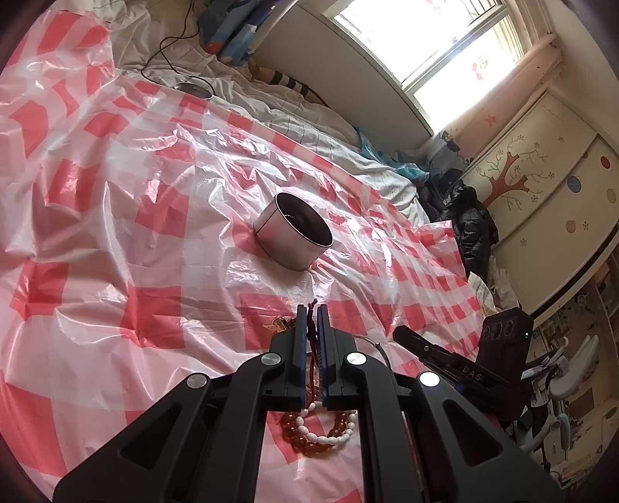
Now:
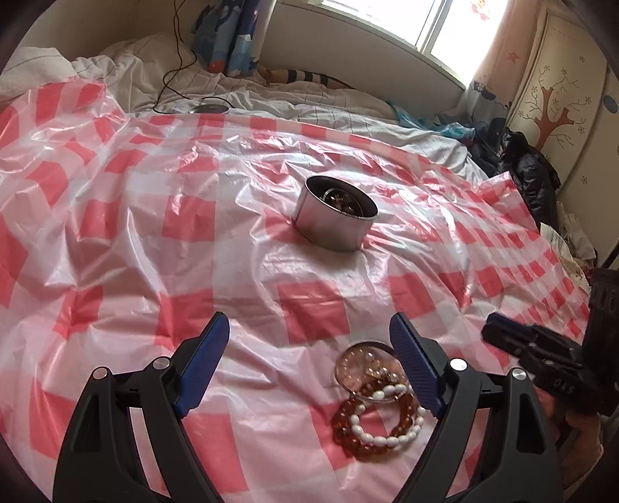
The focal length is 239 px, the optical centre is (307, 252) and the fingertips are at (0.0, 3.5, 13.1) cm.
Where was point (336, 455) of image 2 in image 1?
[287, 451]
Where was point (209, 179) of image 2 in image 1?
[186, 171]
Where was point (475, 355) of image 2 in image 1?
[392, 368]
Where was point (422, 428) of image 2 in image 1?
[353, 432]
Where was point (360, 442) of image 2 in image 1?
[306, 440]
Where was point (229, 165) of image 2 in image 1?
[206, 160]
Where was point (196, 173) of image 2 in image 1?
[174, 160]
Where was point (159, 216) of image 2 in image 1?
[135, 200]
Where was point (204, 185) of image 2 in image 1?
[181, 176]
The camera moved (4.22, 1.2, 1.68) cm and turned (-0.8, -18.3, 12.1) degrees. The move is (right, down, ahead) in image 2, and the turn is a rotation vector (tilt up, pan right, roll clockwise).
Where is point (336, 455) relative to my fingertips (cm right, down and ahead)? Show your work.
Match in image 1: (287, 451)
Lens distortion: large, but it has little effect on this depth
With the camera's turn undone = (287, 451) rotated by (0.8, 18.3, -12.1) degrees = (408, 447)
Shift in x = 408 − 336 = 72 px
Pixels from centre = 408 − 307 = 101 px
Depth = (focal length × move right − pixels from centre × move ahead) ÷ shift = (239 × 4.22 − 101 × 1.68) ÷ 72 = (1008.58 − 169.68) ÷ 72 = 838.9 ÷ 72 = 11.7 cm
Right of the camera ≈ 1.9 cm
Down from the camera ≈ 13.8 cm
From the fingertips = (right, down, depth) − fingertips = (1.9, 13.8, 11.7) − (0.0, 3.5, 13.1) = (1.9, 10.3, -1.4) cm
Between the fingers? no
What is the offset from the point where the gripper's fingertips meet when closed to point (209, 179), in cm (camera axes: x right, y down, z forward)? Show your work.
Match in image 1: (186, 171)
Lens distortion: too large to triangulate
Estimated depth ≈ 26.3 cm
Right of the camera ≈ -11.9 cm
Down from the camera ≈ -8.8 cm
From the fingertips = (right, down, depth) − fingertips = (-11.9, -8.8, 26.3) − (0.0, 3.5, 13.1) = (-11.9, -12.3, 13.2) cm
Between the fingers? no
